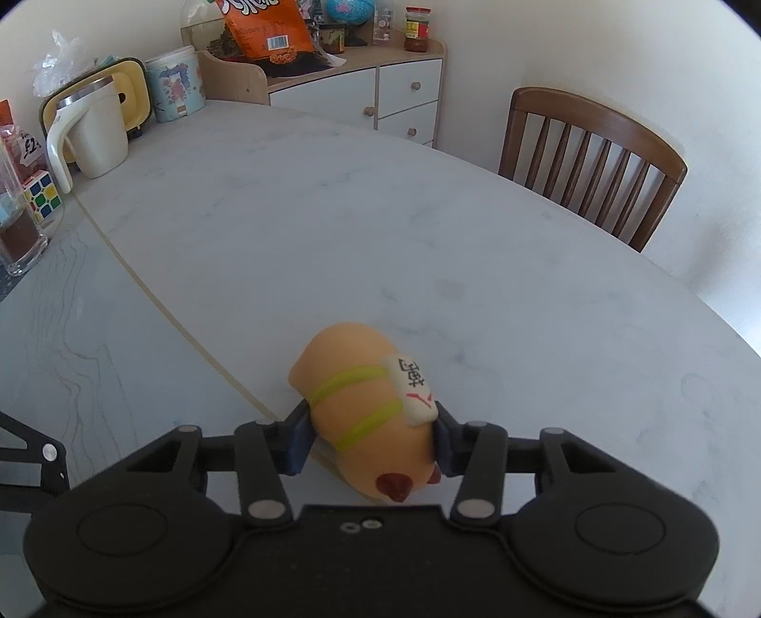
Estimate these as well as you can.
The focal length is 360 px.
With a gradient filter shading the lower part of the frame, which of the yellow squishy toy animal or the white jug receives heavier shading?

The yellow squishy toy animal

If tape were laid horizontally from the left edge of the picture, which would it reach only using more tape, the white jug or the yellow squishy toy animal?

The yellow squishy toy animal

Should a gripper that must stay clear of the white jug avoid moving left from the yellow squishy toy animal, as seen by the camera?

Yes

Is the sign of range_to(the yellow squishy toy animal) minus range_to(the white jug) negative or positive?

Negative

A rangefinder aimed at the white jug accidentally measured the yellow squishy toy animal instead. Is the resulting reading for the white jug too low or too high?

Too low

